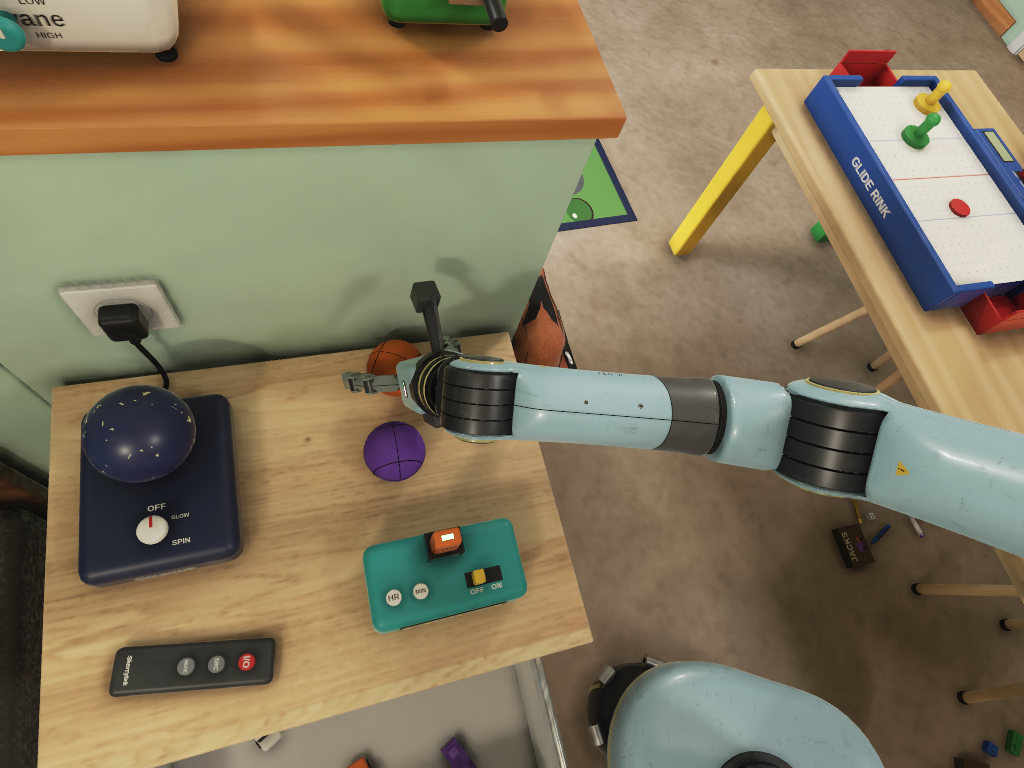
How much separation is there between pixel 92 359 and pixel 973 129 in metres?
1.64

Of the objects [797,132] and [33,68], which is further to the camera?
[797,132]

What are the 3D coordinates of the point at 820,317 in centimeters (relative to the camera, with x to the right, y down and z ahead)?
(92.2, -19.9, 180.9)

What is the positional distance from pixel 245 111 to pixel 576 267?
1.31 meters

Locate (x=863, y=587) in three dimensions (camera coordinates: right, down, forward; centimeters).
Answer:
(85.3, 49.4, 146.8)

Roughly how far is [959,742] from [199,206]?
179.9 centimetres

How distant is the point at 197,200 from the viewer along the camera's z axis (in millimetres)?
517

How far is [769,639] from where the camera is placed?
136.7 cm

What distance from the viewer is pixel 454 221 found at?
62.7 cm

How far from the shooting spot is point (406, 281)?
705 mm

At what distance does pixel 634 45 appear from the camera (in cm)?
217.7

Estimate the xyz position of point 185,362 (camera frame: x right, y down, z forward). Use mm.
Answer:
(-403, -27, 747)

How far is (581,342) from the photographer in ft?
5.25

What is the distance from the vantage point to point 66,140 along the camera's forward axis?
0.43 m

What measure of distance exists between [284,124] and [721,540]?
1322mm

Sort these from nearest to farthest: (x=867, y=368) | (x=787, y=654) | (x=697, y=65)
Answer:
(x=787, y=654), (x=867, y=368), (x=697, y=65)

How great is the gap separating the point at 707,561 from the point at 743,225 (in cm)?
107.2

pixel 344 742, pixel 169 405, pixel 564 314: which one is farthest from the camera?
pixel 564 314

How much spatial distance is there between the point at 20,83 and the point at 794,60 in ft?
8.57

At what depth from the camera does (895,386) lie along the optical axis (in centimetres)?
175.6

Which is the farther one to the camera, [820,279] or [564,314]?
[820,279]

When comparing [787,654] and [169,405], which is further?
[787,654]

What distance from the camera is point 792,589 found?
1429 millimetres
